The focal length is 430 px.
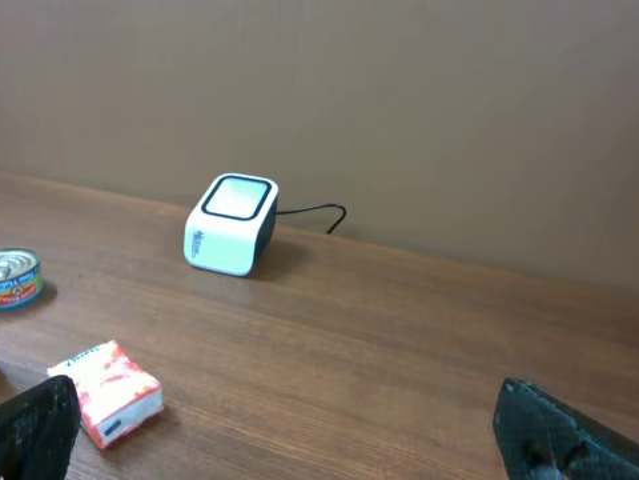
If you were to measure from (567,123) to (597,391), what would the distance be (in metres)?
0.31

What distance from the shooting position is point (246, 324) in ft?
1.41

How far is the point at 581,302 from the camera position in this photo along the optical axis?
549 mm

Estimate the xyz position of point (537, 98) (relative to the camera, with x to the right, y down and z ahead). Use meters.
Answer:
(0.258, -0.169, 0.531)

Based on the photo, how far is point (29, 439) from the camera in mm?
74

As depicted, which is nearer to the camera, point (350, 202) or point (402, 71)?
point (402, 71)

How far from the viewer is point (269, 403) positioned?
0.34 meters

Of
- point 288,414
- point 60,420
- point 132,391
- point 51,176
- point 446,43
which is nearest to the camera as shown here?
point 60,420

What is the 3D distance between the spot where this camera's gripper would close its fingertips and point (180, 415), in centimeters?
26.2

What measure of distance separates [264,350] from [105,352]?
13.7cm

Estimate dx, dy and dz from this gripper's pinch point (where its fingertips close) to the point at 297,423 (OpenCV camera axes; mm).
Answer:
(-10, 104, 231)

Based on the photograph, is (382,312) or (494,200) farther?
(494,200)

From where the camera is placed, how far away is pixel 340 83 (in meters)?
0.57

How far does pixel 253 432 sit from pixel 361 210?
388mm

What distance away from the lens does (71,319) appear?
0.40m

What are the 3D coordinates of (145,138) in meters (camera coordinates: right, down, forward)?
(-0.279, -0.163, 0.672)

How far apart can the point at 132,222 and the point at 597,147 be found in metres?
0.62

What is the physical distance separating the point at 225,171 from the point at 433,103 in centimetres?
31.5

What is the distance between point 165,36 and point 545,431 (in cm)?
66.9

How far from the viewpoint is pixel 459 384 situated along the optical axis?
1.275 feet

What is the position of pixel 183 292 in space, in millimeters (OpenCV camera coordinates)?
(-151, 58, 467)

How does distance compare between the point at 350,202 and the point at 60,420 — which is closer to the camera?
the point at 60,420

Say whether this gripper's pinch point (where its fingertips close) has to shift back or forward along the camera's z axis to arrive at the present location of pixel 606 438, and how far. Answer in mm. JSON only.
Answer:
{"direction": "back", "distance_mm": 25}

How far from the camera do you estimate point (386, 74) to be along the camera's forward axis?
0.56 m

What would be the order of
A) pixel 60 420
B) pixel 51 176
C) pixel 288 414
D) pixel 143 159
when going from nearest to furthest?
pixel 60 420 < pixel 288 414 < pixel 143 159 < pixel 51 176

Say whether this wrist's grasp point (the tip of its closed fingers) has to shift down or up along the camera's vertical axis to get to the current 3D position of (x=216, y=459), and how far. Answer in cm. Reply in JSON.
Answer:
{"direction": "down", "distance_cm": 11.4}

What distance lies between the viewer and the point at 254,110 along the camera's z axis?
2.018 feet
